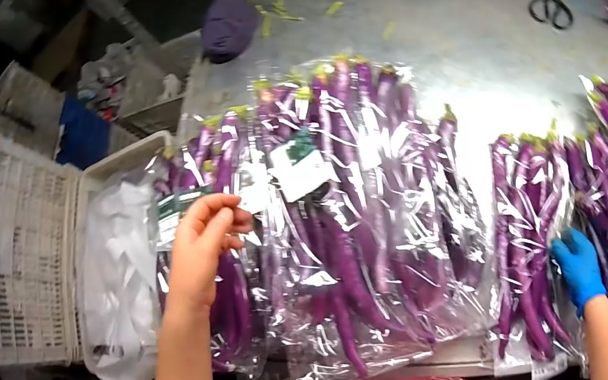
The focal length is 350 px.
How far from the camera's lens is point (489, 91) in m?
0.555

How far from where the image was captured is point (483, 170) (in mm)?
503

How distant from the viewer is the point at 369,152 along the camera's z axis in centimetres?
42.2

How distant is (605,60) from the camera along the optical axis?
0.496 m

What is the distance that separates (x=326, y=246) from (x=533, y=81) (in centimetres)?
49.7

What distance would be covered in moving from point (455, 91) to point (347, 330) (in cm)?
44.9

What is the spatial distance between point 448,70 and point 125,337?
897mm

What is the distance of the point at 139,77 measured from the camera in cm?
171.2

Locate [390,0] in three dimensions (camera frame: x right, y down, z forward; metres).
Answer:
(0.167, -0.422, 0.675)

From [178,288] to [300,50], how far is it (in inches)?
22.90

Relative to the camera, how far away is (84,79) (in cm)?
166.3

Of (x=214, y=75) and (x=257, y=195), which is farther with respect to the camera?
(x=214, y=75)

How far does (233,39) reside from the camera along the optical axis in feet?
2.418

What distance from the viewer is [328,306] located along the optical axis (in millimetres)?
417

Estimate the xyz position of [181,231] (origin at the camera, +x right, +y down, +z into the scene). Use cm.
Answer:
(-12.5, 3.8, 34.0)

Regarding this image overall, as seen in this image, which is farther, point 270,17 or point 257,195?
point 270,17

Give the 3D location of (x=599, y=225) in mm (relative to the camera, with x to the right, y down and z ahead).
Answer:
(428, 40, 379)

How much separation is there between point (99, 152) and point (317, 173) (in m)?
1.288

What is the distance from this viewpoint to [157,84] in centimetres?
181.9

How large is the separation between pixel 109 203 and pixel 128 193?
0.083 metres
